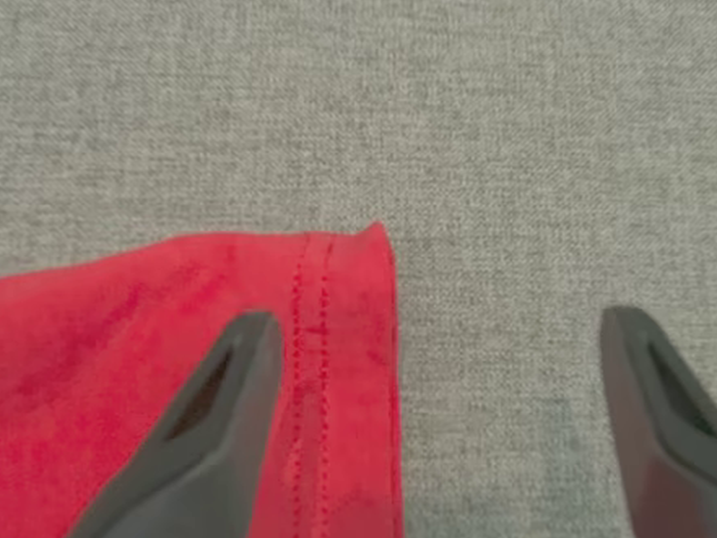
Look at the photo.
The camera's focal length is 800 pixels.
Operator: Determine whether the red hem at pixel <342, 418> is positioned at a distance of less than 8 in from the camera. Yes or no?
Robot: yes
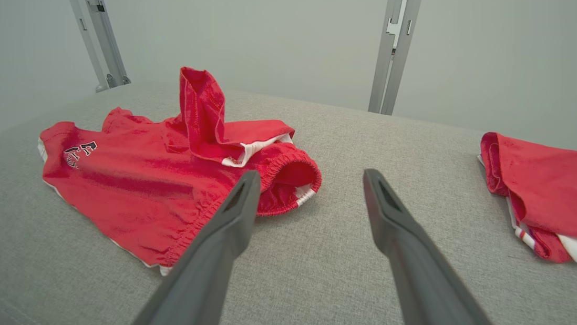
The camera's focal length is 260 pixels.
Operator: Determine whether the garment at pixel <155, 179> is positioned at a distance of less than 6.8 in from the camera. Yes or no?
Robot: no
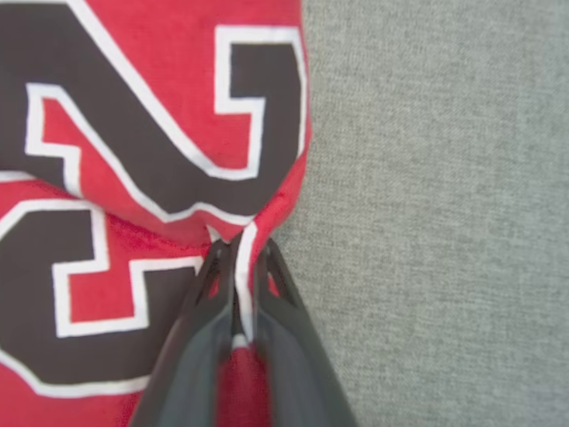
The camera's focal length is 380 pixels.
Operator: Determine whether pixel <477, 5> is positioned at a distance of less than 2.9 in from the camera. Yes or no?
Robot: no
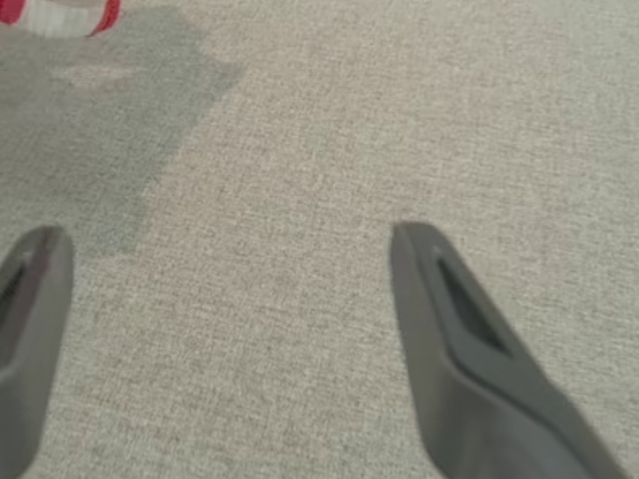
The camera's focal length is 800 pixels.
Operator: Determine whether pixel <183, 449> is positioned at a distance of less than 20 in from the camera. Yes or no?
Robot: yes
